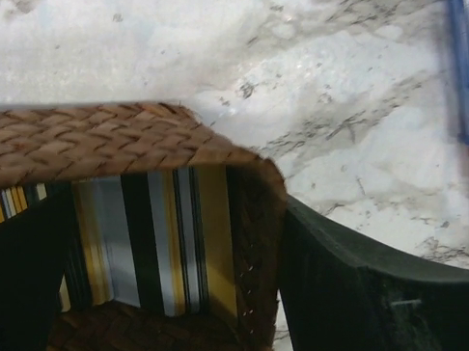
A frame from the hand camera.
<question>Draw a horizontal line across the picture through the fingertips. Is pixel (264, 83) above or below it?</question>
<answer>above</answer>
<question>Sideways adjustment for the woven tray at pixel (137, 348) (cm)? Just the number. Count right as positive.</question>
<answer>-1.3</answer>
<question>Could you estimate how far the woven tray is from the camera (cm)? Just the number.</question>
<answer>15.2</answer>
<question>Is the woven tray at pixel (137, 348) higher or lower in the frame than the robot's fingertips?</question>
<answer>lower</answer>
